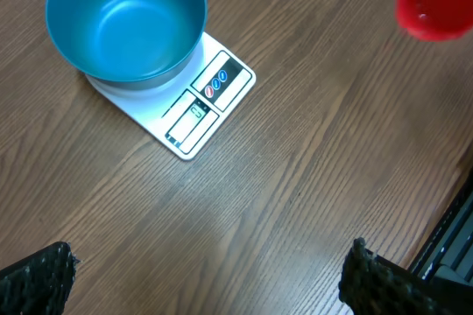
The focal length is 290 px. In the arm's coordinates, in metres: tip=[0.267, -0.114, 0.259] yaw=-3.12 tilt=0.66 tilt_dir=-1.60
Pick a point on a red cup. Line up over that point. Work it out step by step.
Red cup: at (435, 20)
Spot straight below the gripper: (203, 227)
Error right in the image ≈ 0.195 m
Error up in the image ≈ 0.180 m
Image right, in the arm's axes = (cos(yaw), sin(yaw)) = (cos(-3.12), sin(-3.12)) = (-1.000, -0.022)
Image up, in the arm's axes = (-sin(yaw), cos(yaw)) = (0.022, -1.000)
Move = error right × image right + error up × image up = 0.195 × (-1.000, -0.022) + 0.180 × (0.022, -1.000) = (-0.191, -0.184) m
Target = tip + move = (0.267, -0.114) + (-0.191, -0.184) = (0.076, -0.298) m
Distance to move = √((-0.191)² + (-0.184)²) = 0.265 m
Already lined up (within 0.02 m)? 0.265 ≥ 0.02, so no
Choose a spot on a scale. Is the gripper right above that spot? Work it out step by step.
Scale: at (180, 109)
Spot straight below the gripper: (203, 227)
Error right in the image ≈ -0.031 m
Error up in the image ≈ 0.147 m
Image right, in the arm's axes = (cos(yaw), sin(yaw)) = (cos(-3.12), sin(-3.12)) = (-1.000, -0.022)
Image up, in the arm's axes = (-sin(yaw), cos(yaw)) = (0.022, -1.000)
Move = error right × image right + error up × image up = -0.031 × (-1.000, -0.022) + 0.147 × (0.022, -1.000) = (0.034, -0.146) m
Target = tip + move = (0.267, -0.114) + (0.034, -0.146) = (0.301, -0.260) m
Distance to move = √(0.034² + (-0.146)²) = 0.150 m
Lined up (within 0.02 m)? 0.150 ≥ 0.02, so no
